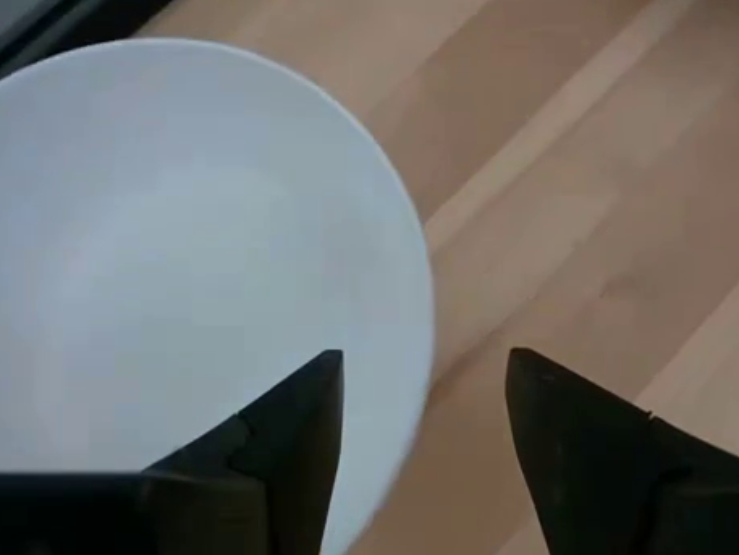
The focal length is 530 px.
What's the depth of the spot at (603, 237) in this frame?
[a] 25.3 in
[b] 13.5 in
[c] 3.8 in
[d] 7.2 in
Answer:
d
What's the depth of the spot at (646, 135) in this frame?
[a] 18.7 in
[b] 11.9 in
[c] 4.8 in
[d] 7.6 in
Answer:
d
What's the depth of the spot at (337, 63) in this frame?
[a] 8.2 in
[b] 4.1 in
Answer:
a
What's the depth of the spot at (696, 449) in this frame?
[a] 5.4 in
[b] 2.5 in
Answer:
b
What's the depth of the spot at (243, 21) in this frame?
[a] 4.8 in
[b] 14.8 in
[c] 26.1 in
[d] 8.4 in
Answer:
d
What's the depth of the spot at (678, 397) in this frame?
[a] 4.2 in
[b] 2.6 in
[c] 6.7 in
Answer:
c
